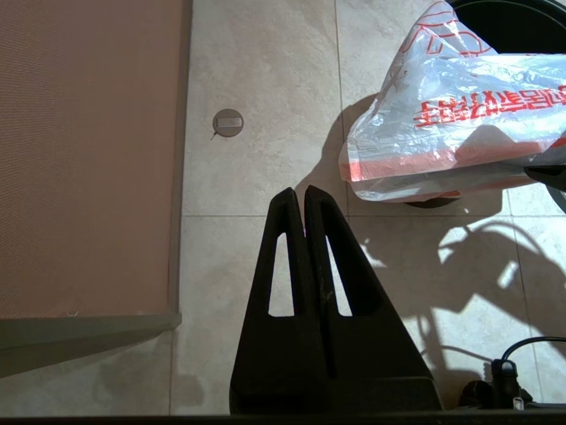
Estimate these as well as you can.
Q1. Guess how far the point at column 544, row 195 is from the lens.
Options: 0.349 m | 0.160 m | 0.764 m | 0.073 m
A1. 0.764 m

Q2. Does the point at column 152, row 237 sit beyond the 0.3 m mark from the camera?
Options: No | Yes
A2. Yes

Q3. I need to know: is the point at column 453, row 26 nearer the camera than the point at column 472, row 327 is?
Options: Yes | No
A3. Yes

Q4. How far is the point at column 316, row 160 from where the picture was taken?
Options: 0.460 m | 0.756 m | 0.280 m | 1.243 m
A4. 0.756 m

Q5. More than 0.5 m between the camera and the point at column 507, row 288?
Options: Yes | No
A5. Yes

Q6. How far away does the point at column 558, row 333 sit from the point where this was shot?
Options: 0.678 m | 0.247 m | 0.409 m
A6. 0.678 m

Q7. Please give distance of the point at column 544, row 195 from the point at column 453, row 26.
Options: 0.760 m | 0.454 m | 1.274 m
A7. 0.454 m

